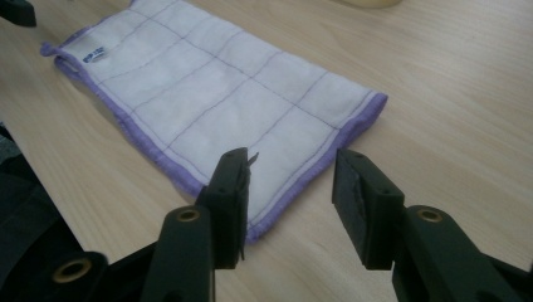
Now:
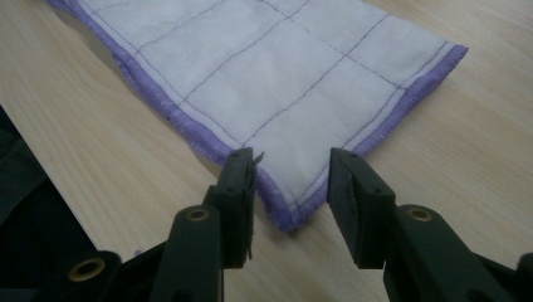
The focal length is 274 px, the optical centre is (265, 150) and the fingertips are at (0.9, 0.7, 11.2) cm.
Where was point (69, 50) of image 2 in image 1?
[81, 112]
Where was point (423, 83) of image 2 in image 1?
[352, 124]
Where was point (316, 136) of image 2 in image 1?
[268, 170]
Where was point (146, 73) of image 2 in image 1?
[139, 127]
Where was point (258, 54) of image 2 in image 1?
[226, 108]
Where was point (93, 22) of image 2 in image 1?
[100, 90]
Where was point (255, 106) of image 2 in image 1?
[222, 149]
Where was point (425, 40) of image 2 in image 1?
[354, 90]
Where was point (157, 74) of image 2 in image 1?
[147, 128]
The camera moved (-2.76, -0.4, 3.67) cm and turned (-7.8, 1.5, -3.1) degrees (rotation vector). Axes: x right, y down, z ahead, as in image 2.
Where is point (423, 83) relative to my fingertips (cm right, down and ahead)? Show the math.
Same point in image 1: (352, 124)
Lens distortion: small
With the camera's turn undone = (352, 124) rotated by (7.8, -1.5, 3.1) degrees = (348, 91)
Parallax in x = 348 - 423 = -75 px
Pixels from centre = 348 - 265 = 83 px
Depth = (focal length * move right - pixels from centre * move ahead) / parallax = (274 * (-2.76) - 83 * 3.67) / (-75) = (-756.24 - 304.61) / (-75) = -1060.85 / (-75) = 14.1 cm
Right of the camera = (x - centre x) * depth / focal length = (423 - 265) * 14.1 / 274 = 8.1 cm
Down from the camera = (y - centre y) * depth / focal length = (83 - 150) * 14.1 / 274 = -3.4 cm
Offset = (right, down, depth) - fingertips = (8.1, -3.4, 14.1) - (0.9, 0.7, 11.2) = (7.2, -4.1, 2.9) cm
Between the fingers? no
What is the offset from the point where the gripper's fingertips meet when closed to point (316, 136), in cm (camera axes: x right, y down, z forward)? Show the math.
Same point in image 1: (268, 170)
Lens distortion: small
With the camera's turn undone = (268, 170) rotated by (7.8, -1.5, 3.1) degrees = (261, 133)
Parallax in x = 261 - 316 = -55 px
Pixels from centre = 261 - 265 = -4 px
Depth = (focal length * move right - pixels from centre * move ahead) / parallax = (274 * (-2.76) - (-4) * 3.67) / (-55) = (-756.24 - (-14.68)) / (-55) = -741.56 / (-55) = 13.5 cm
Right of the camera = (x - centre x) * depth / focal length = (316 - 265) * 13.5 / 274 = 2.5 cm
Down from the camera = (y - centre y) * depth / focal length = (136 - 150) * 13.5 / 274 = -0.7 cm
Offset = (right, down, depth) - fingertips = (2.5, -0.7, 13.5) - (0.9, 0.7, 11.2) = (1.6, -1.4, 2.3) cm
Between the fingers? no
